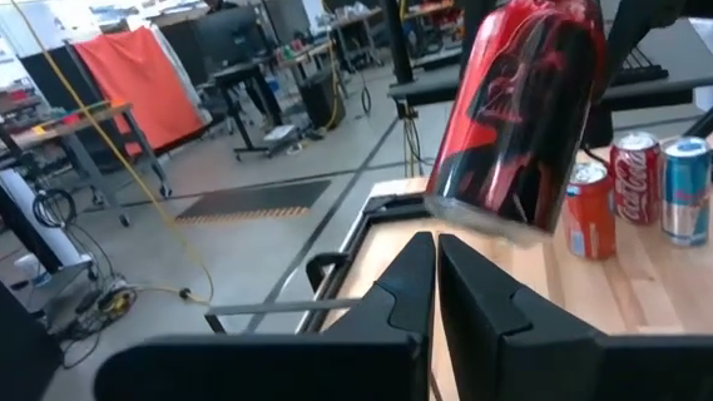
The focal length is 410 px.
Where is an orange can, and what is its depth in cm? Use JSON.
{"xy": [588, 221], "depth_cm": 52.5}
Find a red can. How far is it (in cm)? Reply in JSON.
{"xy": [533, 79], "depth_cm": 17.3}
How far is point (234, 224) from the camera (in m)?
3.159
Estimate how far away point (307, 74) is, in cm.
539.5
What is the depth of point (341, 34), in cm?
581.0
